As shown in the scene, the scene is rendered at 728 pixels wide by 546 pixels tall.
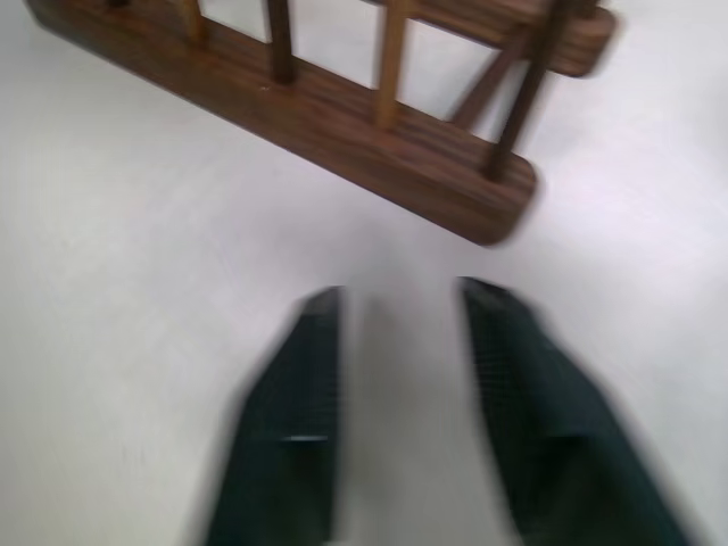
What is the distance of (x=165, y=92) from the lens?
0.548ft

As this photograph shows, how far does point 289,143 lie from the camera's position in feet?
0.49

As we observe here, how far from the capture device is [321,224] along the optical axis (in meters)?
0.14

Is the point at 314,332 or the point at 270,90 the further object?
the point at 270,90

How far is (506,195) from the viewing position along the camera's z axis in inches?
4.90

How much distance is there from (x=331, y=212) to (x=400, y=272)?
3.0 cm

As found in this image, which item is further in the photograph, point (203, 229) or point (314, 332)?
point (203, 229)

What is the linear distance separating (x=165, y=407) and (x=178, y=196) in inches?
2.71

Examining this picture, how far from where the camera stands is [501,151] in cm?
12.0

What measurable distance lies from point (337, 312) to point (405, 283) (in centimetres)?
4.7

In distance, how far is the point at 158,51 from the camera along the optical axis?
6.02 inches

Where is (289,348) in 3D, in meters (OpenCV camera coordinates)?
(-0.011, 0.013, 0.075)

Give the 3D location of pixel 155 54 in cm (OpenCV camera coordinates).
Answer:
(-7.1, -7.6, 15.5)

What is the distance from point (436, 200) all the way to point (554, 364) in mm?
72

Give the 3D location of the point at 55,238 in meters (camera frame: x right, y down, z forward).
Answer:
(-0.094, -0.011, 0.138)

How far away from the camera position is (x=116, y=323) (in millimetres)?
125

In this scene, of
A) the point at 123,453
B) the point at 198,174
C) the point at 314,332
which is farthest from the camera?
the point at 198,174

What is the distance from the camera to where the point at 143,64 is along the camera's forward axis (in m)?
0.16

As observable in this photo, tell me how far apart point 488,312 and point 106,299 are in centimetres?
10.7

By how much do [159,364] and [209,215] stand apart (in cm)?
4.9

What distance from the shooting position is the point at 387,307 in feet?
0.41

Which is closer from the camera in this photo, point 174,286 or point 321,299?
point 321,299

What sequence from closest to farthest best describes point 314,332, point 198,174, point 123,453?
point 314,332 < point 123,453 < point 198,174
